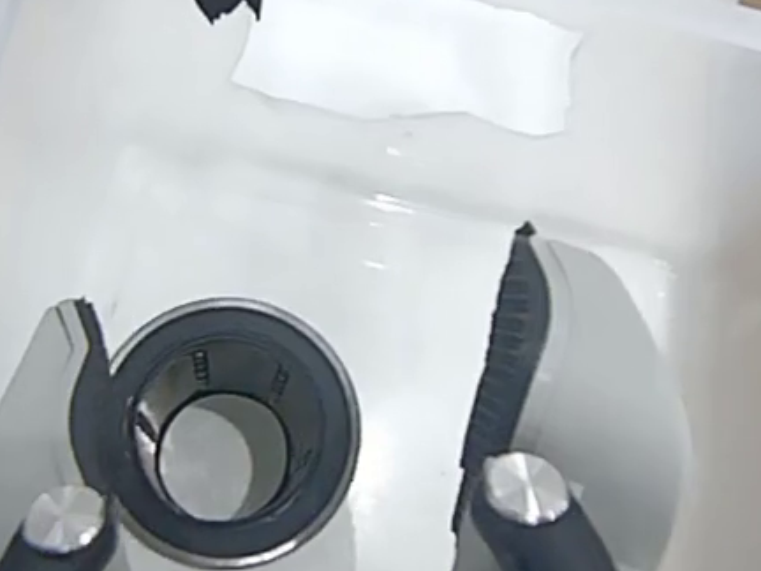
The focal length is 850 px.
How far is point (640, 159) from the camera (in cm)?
21.1
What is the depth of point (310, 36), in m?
0.187
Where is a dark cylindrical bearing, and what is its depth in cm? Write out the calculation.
Location: (233, 360)
Edges: (232, 302), (232, 566)
Apparent span = 566 - 302 = 264 px
Physical span ≈ 5.0 cm
Distance = focal length · physical span / apparent span = 850 · 5.0 / 264 = 16.1 cm
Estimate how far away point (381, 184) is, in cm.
24.5
